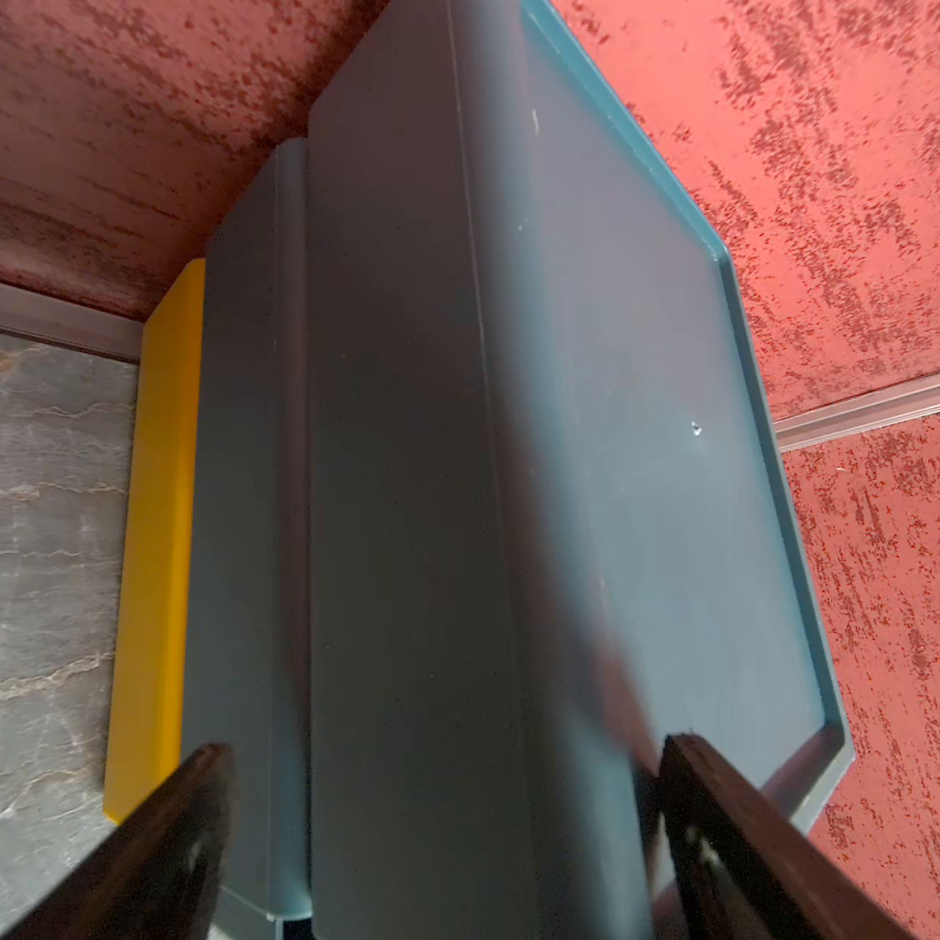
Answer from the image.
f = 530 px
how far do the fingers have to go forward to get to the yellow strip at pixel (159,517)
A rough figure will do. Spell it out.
One hundred eleven millimetres

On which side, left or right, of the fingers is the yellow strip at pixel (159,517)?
Left

